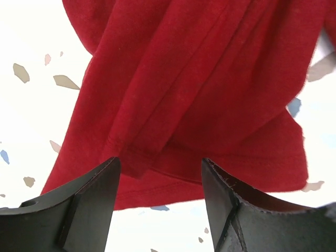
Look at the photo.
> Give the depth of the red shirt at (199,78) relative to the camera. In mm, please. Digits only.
133
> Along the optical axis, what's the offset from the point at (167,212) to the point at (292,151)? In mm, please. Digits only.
-68
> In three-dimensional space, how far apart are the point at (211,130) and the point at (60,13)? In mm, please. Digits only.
146
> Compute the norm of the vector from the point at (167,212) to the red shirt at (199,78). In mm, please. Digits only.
145
